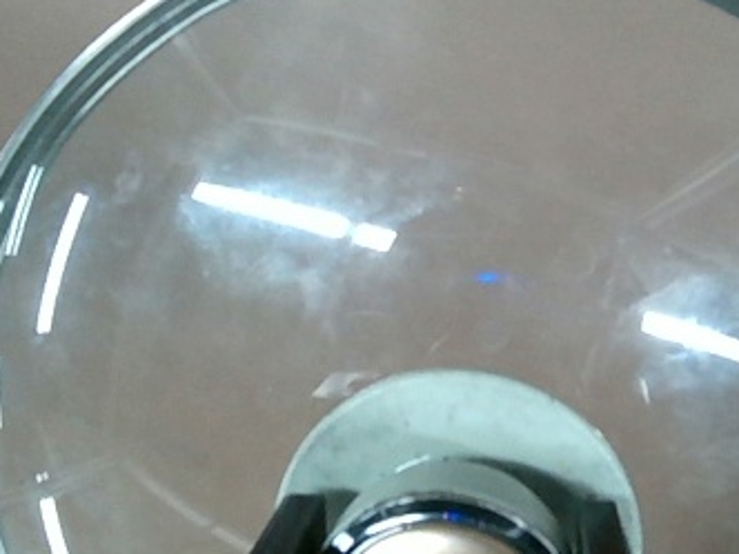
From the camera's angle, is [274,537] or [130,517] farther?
[130,517]

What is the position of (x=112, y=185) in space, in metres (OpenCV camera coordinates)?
(-0.062, -0.023, 0.224)

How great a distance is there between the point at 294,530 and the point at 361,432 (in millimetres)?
23

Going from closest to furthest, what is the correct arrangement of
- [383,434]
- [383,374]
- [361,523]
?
[361,523] < [383,434] < [383,374]

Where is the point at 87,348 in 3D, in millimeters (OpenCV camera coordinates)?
(-72, 18, 237)

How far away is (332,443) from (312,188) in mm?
94

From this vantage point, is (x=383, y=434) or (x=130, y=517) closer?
(x=383, y=434)

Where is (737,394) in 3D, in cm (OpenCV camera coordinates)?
(14.2, 4.6, 31.8)

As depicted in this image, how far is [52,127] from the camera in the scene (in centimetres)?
20.8

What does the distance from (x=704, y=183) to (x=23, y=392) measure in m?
0.303

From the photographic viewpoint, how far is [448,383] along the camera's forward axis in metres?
0.160

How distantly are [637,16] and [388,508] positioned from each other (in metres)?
0.338

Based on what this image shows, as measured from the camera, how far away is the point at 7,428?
0.230 meters

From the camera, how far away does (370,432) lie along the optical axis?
0.163m

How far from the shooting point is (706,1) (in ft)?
0.617

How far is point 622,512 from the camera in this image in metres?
0.154

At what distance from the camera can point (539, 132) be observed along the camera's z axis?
0.412 metres

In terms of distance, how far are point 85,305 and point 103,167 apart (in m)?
0.037

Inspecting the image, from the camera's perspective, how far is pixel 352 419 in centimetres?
16.4

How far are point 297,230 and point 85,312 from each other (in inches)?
2.25

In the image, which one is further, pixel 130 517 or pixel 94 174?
pixel 130 517

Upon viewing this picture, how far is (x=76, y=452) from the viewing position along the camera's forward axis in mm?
241

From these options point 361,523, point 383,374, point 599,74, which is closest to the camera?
point 361,523
